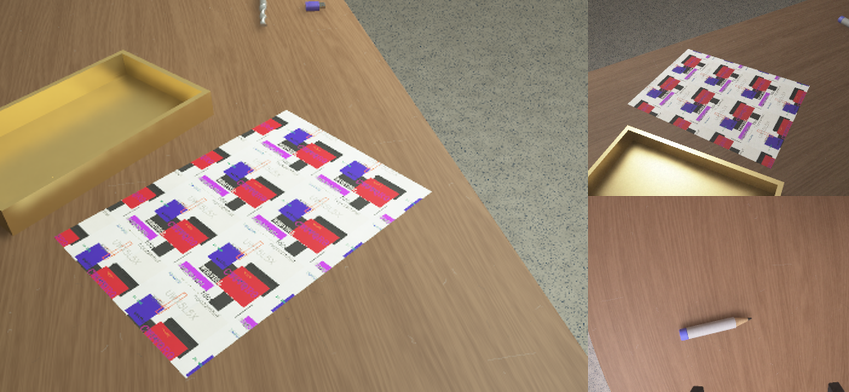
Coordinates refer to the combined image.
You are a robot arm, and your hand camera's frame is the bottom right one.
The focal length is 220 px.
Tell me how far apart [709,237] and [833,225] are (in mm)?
239

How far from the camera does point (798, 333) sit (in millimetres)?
390

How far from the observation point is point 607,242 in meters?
0.311

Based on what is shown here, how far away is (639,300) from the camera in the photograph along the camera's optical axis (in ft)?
1.083

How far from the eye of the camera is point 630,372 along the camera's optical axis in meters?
0.337

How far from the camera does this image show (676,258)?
334mm

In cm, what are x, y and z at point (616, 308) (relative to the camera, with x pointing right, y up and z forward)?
(-15.9, -1.9, 32.4)

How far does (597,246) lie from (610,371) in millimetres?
198

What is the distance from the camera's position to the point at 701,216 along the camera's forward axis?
334mm

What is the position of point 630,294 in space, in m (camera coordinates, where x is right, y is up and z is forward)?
(-0.134, 0.001, 0.326)

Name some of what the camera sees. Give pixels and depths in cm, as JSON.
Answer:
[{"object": "marker", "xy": [711, 328], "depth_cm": 33.8}]

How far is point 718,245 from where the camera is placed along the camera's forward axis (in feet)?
1.130

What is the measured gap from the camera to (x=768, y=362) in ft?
1.259
